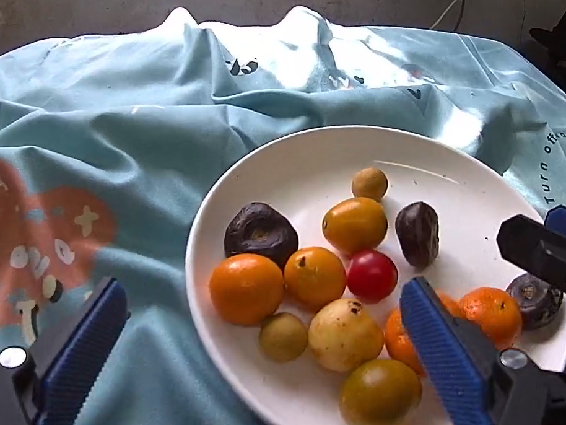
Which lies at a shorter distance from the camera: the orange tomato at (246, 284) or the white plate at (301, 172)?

orange tomato

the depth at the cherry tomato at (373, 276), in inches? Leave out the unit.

8.0

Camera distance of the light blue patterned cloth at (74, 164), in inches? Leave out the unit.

9.4

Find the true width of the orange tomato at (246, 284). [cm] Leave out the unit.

3.8

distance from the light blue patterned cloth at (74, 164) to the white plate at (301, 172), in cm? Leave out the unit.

16.5

